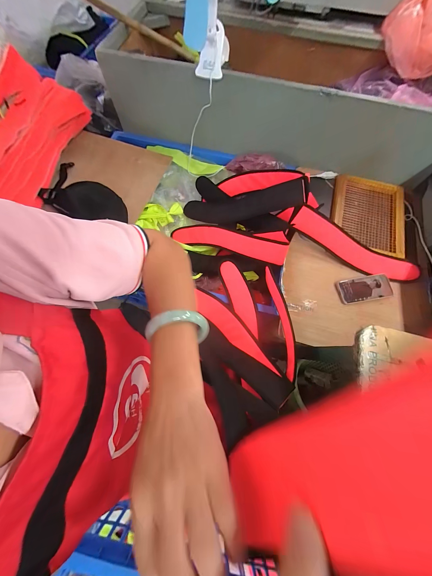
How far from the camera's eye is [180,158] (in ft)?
2.783

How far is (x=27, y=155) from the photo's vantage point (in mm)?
711

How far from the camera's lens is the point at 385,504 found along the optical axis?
95mm

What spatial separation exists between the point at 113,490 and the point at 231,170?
951mm

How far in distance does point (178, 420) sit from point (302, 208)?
0.640 metres

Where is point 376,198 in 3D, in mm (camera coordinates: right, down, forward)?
(589, -327, 768)

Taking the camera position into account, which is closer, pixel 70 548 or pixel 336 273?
pixel 70 548

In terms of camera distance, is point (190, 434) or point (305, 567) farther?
point (190, 434)

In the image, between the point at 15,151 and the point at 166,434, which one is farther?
the point at 15,151

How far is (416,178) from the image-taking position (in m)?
0.761

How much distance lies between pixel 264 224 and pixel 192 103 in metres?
0.501

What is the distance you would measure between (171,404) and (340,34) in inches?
48.62

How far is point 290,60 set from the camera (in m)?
0.836

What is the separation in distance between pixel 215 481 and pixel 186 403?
58mm

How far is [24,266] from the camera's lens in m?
0.180

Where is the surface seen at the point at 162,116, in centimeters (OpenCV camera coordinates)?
(-20.7, -66.6, 81.7)

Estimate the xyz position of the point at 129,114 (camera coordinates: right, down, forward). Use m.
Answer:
(-0.343, -0.687, 0.831)

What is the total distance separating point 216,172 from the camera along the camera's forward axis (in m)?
0.859

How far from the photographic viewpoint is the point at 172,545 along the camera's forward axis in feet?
0.441

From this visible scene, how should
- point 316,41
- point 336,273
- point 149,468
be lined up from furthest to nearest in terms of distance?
point 316,41 → point 336,273 → point 149,468

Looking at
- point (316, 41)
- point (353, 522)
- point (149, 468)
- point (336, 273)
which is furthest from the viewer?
point (316, 41)

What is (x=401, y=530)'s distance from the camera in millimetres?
90

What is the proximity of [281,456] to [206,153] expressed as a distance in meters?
0.972
